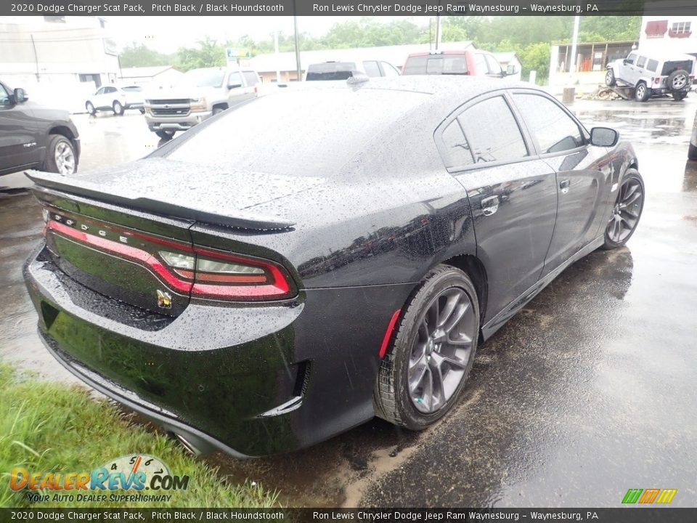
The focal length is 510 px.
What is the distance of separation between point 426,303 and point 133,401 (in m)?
1.25

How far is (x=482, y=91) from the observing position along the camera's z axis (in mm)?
2955

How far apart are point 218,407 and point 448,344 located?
1220 millimetres

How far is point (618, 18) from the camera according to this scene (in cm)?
7212

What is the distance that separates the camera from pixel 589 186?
3.72 meters

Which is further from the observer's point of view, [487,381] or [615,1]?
[615,1]

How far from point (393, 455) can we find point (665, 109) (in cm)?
2151

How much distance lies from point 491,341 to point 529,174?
43.1 inches

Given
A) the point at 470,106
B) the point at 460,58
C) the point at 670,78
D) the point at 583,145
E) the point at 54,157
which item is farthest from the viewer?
the point at 670,78

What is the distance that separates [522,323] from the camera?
356 centimetres

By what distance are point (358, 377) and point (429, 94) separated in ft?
5.16

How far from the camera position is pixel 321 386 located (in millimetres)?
1870

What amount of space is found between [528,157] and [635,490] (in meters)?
1.85

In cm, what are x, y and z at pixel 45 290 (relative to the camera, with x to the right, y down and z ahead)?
(-135, 13, 229)

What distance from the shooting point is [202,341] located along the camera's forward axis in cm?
174

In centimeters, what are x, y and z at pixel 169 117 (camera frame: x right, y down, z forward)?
(-492, -396, 1415)

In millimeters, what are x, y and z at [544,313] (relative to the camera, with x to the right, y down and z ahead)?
(1413, 373, 3703)

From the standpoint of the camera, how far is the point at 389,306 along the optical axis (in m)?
2.07

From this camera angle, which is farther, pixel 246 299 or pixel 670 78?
pixel 670 78

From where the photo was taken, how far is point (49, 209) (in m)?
2.35

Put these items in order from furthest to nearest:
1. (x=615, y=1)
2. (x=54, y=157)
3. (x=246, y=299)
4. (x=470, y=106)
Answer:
1. (x=615, y=1)
2. (x=54, y=157)
3. (x=470, y=106)
4. (x=246, y=299)

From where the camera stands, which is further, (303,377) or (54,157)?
(54,157)

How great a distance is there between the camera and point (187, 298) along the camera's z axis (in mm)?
1821
